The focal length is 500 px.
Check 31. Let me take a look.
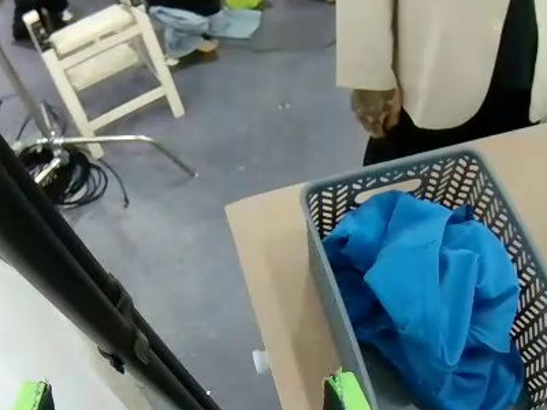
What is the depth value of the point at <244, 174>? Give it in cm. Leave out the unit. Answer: 178.7
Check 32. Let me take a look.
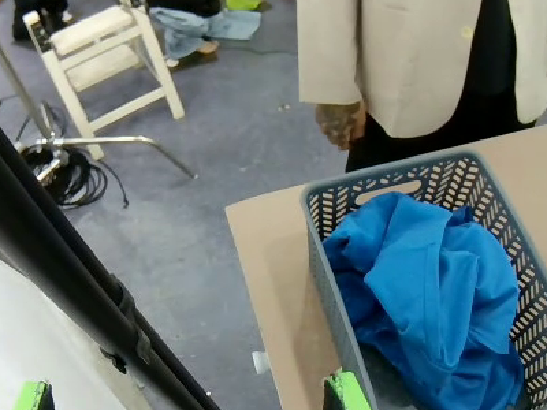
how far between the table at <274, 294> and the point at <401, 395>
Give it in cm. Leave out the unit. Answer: 19.1
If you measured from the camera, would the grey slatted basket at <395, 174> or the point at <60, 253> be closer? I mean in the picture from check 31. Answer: point at <60, 253>
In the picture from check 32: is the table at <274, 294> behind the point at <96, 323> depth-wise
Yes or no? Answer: Yes.
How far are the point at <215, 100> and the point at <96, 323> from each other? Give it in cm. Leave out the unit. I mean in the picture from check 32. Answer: 182.6
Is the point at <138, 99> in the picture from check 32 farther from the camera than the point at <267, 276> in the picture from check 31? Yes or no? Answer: Yes.
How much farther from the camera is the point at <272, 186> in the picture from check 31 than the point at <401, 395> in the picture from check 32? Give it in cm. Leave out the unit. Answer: 123.9
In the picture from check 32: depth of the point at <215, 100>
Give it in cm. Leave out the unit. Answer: 201.8
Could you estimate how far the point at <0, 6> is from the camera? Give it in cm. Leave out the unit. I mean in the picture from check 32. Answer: 271.4
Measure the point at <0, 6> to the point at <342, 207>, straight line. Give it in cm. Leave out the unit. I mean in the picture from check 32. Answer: 311.4
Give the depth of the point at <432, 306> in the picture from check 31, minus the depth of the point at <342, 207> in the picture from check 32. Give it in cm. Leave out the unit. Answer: -15.1
